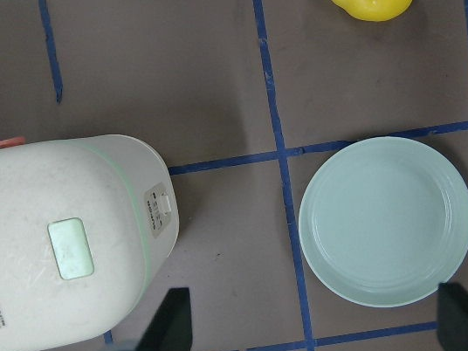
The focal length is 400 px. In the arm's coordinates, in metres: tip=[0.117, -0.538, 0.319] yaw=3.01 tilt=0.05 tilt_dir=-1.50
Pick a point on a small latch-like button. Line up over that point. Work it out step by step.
Small latch-like button: pixel (166, 203)
Going straight down, the gripper lands at: (295, 183)
Offset right in the picture ≈ -0.132 m
Offset up in the picture ≈ -0.006 m
Picture right, in the arm's axes = (cos(yaw), sin(yaw)) = (cos(3.01), sin(3.01)) = (-0.991, 0.131)
Picture up, in the arm's axes = (-sin(yaw), cos(yaw)) = (-0.131, -0.991)
Move = offset right * picture right + offset up * picture up = -0.132 * (-0.991, 0.131) + (-0.006) * (-0.131, -0.991) = (0.132, -0.011) m
Target = tip + move = (0.117, -0.538) + (0.132, -0.011) = (0.249, -0.549) m
Length of the move = sqrt(0.132^2 + (-0.011)^2) = 0.132 m
Lined up before moving (within 0.02 m)? 0.132 >= 0.02, so no
